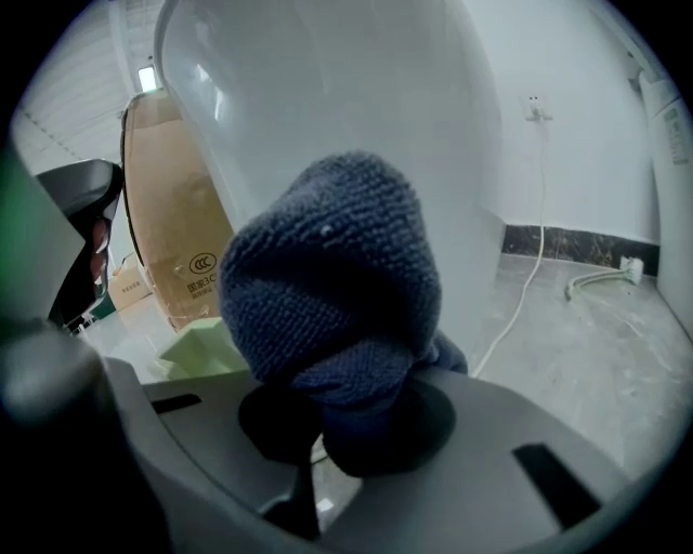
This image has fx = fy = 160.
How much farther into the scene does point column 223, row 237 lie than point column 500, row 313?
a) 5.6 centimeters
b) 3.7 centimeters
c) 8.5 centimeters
c)
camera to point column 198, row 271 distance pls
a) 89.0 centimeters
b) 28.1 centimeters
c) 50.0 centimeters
b)
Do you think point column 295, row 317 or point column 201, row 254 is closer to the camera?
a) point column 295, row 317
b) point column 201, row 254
a)
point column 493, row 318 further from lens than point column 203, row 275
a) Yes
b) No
b)
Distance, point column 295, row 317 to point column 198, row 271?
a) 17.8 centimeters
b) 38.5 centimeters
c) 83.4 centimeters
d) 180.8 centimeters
b)
